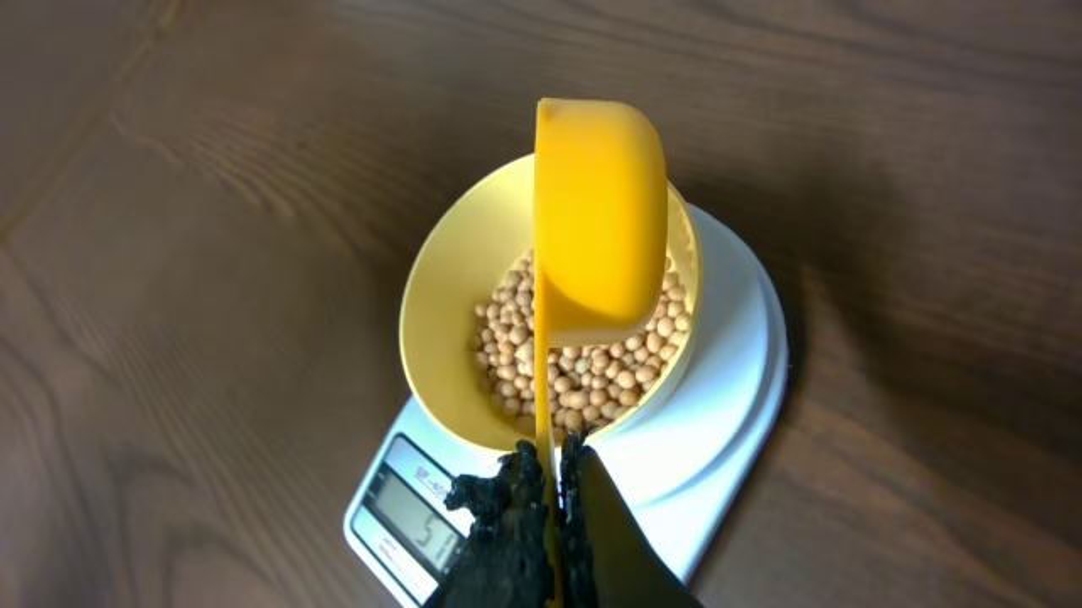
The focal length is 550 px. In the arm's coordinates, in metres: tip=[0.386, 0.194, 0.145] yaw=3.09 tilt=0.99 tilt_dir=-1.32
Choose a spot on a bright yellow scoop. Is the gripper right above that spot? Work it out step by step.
Bright yellow scoop: at (595, 201)
Spot straight below the gripper: (681, 555)
Gap right in the picture ≈ 0.016 m, after correcting for the viewing angle (in raw pixels, the point is left of the landing spot)
Gap up in the picture ≈ 0.055 m
Picture right, in the arm's axes = (cos(yaw), sin(yaw)) = (cos(3.09), sin(3.09)) = (-0.999, 0.052)
Picture up, in the arm's axes = (-sin(yaw), cos(yaw)) = (-0.052, -0.999)
Move = gap right × picture right + gap up × picture up = 0.016 × (-0.999, 0.052) + 0.055 × (-0.052, -0.999) = (-0.019, -0.054) m
Goal = tip + move = (0.386, 0.194) + (-0.019, -0.054) = (0.367, 0.140) m
Length of the move = √((-0.019)² + (-0.054)²) = 0.057 m
Lined up (within 0.02 m)? 0.057 ≥ 0.02, so no
